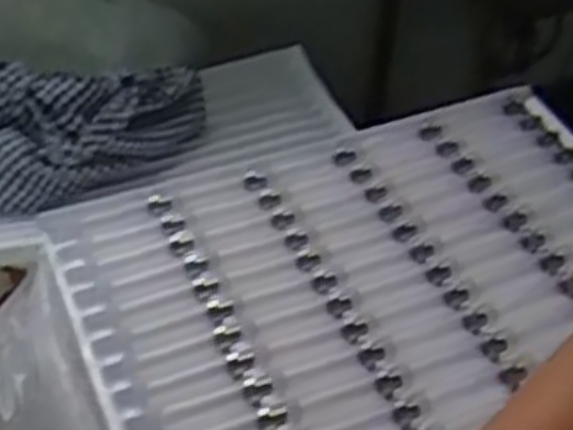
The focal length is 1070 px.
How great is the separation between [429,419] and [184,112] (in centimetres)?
53.6

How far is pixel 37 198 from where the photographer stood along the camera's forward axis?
41.69 inches

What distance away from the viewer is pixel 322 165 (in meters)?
0.929

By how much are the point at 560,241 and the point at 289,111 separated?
0.456 meters

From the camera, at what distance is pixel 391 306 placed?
786 mm

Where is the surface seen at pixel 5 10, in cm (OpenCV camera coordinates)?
(-31.8, -23.1, 122.4)

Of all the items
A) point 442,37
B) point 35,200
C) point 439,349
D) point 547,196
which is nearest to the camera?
point 439,349

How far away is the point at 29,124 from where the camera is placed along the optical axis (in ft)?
3.400

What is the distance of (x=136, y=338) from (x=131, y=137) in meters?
0.376

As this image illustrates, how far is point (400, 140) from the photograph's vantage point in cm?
93.7

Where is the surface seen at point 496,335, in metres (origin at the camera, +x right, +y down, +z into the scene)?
(0.151, 0.087, 0.766)

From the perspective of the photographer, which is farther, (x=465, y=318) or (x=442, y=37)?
(x=442, y=37)

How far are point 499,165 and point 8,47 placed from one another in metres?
0.621

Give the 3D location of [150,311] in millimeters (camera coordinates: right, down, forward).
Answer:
(-100, 71, 795)

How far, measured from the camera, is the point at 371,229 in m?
0.858

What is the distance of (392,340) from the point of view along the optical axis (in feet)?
2.510

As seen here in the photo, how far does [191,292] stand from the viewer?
808 mm

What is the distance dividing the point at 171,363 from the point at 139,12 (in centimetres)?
64.8

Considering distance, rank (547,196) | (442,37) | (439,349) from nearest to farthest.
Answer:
(439,349) < (547,196) < (442,37)

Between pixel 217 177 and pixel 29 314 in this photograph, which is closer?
pixel 29 314

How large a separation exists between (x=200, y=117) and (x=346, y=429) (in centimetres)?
53.5

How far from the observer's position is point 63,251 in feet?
2.764
